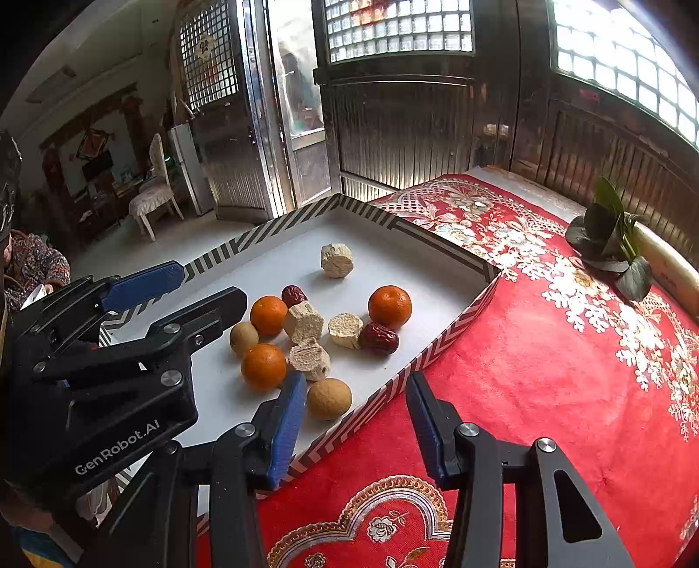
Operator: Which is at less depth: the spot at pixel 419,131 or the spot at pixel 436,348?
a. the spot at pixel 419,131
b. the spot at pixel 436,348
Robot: b
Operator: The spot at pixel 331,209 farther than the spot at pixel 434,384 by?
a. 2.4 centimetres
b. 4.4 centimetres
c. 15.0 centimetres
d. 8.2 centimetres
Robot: c
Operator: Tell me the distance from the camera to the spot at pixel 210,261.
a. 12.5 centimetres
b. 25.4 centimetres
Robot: b
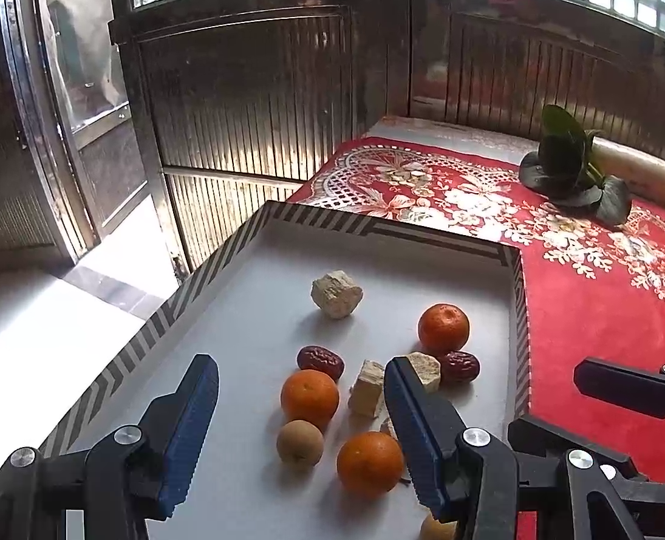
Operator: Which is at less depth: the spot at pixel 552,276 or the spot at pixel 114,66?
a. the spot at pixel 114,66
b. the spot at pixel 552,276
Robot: b
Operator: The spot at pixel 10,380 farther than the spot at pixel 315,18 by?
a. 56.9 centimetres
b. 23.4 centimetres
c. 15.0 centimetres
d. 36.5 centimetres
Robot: d
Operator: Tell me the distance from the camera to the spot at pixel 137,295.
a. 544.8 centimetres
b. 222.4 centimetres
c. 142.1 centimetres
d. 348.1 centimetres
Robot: c
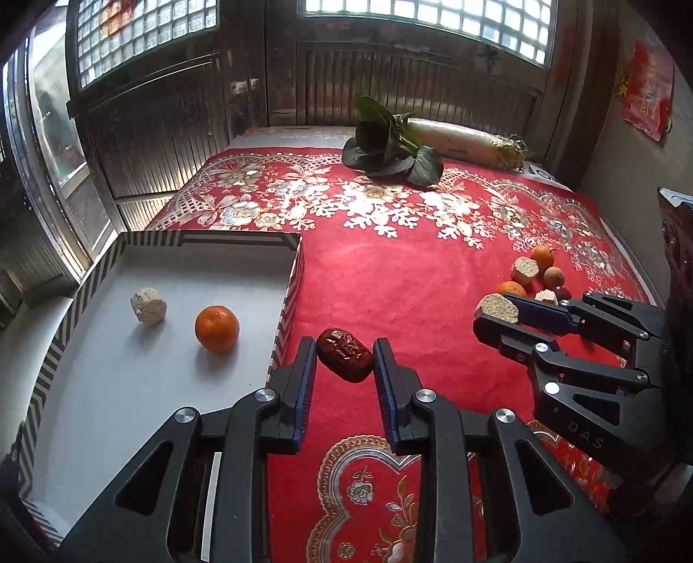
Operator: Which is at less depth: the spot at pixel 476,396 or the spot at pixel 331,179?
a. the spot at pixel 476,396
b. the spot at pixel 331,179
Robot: a
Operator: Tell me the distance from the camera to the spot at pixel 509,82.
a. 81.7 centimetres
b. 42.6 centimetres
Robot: b
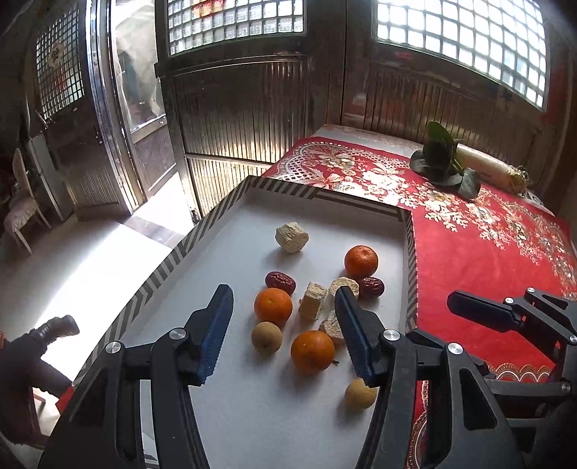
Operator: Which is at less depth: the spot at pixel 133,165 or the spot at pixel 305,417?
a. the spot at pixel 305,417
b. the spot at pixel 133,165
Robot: a
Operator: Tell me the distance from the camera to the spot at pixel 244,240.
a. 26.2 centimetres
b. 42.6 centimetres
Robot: a
